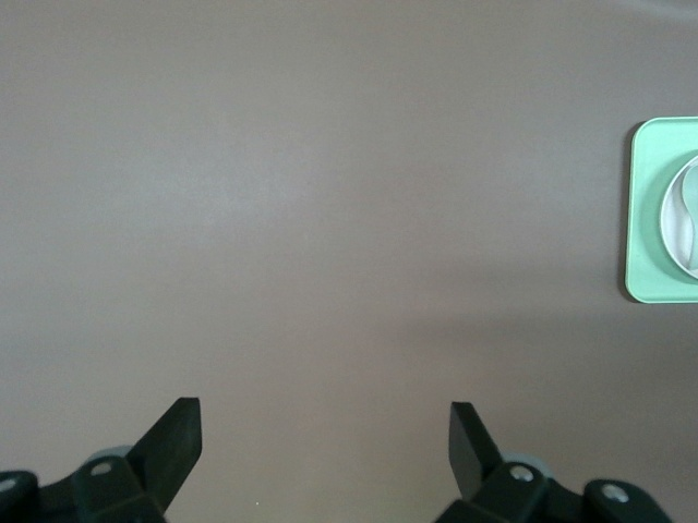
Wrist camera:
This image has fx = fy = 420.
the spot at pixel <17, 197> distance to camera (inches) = 24.6
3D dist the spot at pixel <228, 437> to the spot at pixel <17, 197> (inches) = 19.0
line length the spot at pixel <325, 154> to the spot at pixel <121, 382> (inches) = 18.6
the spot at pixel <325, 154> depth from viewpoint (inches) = 24.2
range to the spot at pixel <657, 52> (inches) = 23.4
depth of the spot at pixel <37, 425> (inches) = 26.0
